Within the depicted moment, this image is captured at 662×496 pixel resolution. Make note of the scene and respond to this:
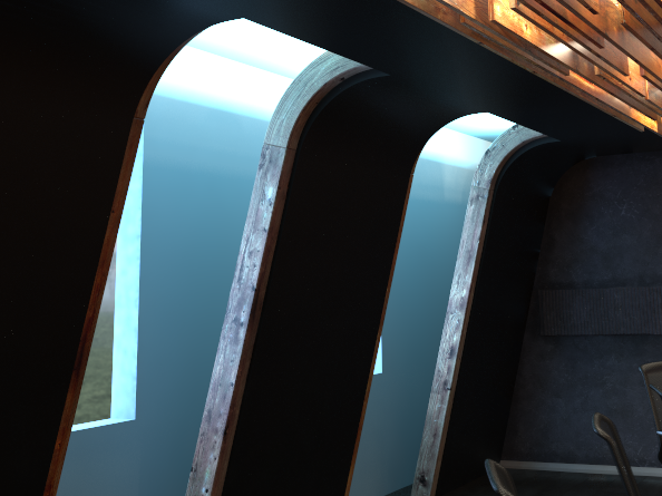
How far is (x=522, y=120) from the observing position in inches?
293

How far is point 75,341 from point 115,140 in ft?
3.11

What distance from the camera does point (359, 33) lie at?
15.6 feet

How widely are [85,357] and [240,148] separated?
9.64ft

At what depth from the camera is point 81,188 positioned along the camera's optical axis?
4603 millimetres

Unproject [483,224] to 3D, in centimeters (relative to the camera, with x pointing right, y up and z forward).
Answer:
(136, 20, 883)

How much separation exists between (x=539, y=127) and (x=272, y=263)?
9.31 ft

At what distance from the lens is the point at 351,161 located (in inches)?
259

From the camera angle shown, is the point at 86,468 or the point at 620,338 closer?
the point at 86,468

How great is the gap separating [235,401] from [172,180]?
5.39 ft

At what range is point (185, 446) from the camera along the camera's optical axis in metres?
6.97

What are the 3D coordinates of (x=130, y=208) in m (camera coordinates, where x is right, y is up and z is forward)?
(-1.32, 0.27, 6.65)

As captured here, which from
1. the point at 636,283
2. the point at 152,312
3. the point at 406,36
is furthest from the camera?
the point at 636,283

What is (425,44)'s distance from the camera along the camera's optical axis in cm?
498

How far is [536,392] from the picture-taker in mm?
10251

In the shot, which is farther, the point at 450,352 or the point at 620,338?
the point at 620,338

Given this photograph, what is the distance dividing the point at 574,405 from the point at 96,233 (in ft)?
21.5

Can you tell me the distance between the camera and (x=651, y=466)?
966 centimetres

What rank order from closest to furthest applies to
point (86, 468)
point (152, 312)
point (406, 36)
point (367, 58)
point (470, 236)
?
point (406, 36), point (367, 58), point (86, 468), point (152, 312), point (470, 236)

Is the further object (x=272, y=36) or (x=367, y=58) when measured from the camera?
(x=272, y=36)

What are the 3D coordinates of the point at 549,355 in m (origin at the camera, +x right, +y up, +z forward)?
(2.23, -1.07, 10.18)

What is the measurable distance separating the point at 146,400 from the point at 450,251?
16.4 feet

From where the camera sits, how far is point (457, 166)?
11.2 metres
